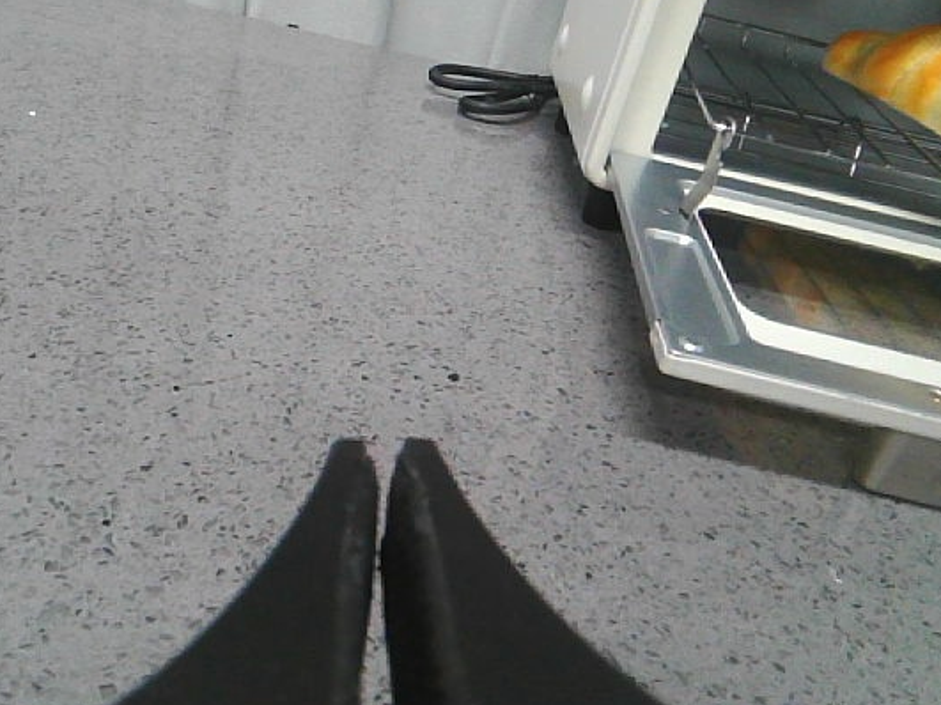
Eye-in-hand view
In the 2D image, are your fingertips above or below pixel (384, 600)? The fingertips appear above pixel (384, 600) in the 2D image.
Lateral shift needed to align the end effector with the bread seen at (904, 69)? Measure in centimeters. 22.9 cm right, roughly.
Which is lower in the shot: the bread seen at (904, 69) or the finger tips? The finger tips are lower in the shot.
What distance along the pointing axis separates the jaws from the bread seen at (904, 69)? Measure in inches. 11.3 in along the approach axis.
